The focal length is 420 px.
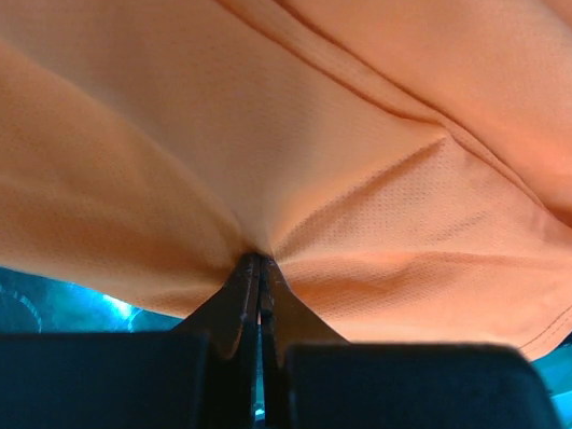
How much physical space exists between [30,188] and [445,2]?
0.119 metres

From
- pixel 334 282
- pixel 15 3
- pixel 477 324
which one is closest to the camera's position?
pixel 15 3

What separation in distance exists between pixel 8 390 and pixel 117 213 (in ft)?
0.310

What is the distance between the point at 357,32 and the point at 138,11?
5.5cm

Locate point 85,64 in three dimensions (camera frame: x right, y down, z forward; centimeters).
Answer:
(-4.7, -3.5, 9.5)

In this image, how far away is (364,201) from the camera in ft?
0.438

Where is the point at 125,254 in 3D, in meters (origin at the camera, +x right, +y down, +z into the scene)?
(-0.048, 0.012, 0.125)

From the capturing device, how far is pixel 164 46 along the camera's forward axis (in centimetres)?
9.8

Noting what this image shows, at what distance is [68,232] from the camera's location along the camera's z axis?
11.6 centimetres

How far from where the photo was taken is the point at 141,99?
0.103m

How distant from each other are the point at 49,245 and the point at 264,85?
75 mm

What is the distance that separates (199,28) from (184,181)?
1.66 inches

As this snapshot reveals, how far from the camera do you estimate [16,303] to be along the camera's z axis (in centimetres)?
13.8

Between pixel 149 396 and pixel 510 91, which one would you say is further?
pixel 510 91

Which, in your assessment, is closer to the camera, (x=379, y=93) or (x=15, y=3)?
(x=15, y=3)

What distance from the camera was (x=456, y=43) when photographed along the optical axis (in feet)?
0.375

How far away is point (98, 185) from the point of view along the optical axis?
0.378ft

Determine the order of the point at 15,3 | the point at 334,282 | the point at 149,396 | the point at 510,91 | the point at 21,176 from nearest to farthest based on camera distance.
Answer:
the point at 149,396 < the point at 15,3 < the point at 21,176 < the point at 510,91 < the point at 334,282

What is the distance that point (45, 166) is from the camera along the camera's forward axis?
0.109 metres

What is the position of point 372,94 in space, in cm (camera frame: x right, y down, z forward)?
(2.5, -3.4, 12.1)

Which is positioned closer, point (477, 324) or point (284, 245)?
point (284, 245)

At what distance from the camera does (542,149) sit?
14.8 cm

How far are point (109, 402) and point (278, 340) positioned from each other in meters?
0.051
